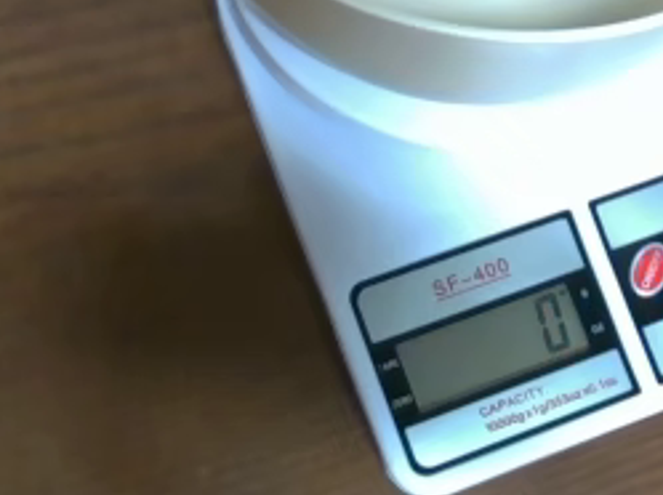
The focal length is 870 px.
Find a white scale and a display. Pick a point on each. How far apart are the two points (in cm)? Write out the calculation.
White scale: at (581, 251), depth ~ 24.4 cm
Display: at (483, 349), depth ~ 23.8 cm
Offset in the image plane ~ 4.0 cm
Depth offset = 24.4 - 23.8 = 0.6 cm
Distance = sqrt(offset in the image plane**2 + depth offset**2) = sqrt(4.0**2 + 0.6**2) = 4.0 cm
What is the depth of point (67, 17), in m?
0.275
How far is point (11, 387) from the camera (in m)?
0.247
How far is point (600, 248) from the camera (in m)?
0.245
